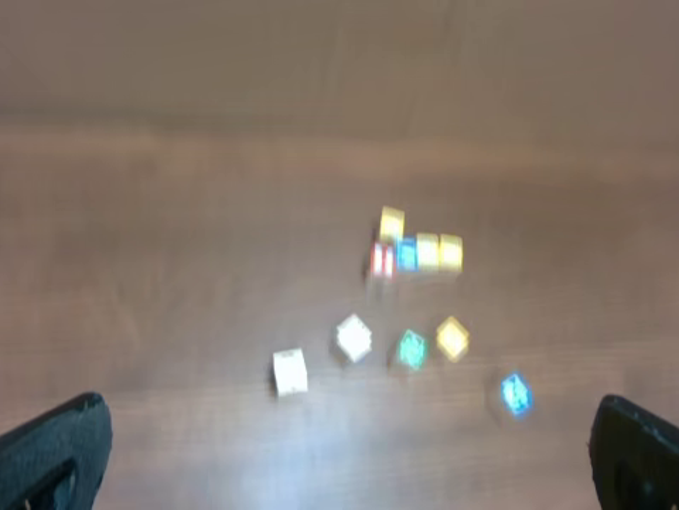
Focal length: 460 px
So how far is the point at (522, 101) from the point at (6, 89), in inches? Answer: 28.3 in
Which of the point at (364, 189) and the point at (106, 350) is the camera farther from? Answer: The point at (364, 189)
Depth difference? the point at (625, 70) vs. the point at (202, 475). Answer in inches. Answer: 10.8 in
I want the one farther from the camera, the point at (6, 89) or the point at (617, 276). Answer: The point at (617, 276)
From where this photo was taken, how far away is the point at (522, 101), in inches? Answer: 28.4 in
How far apart, point to point, are the point at (202, 475) and the point at (625, 70), in inches? Answer: 31.5 in
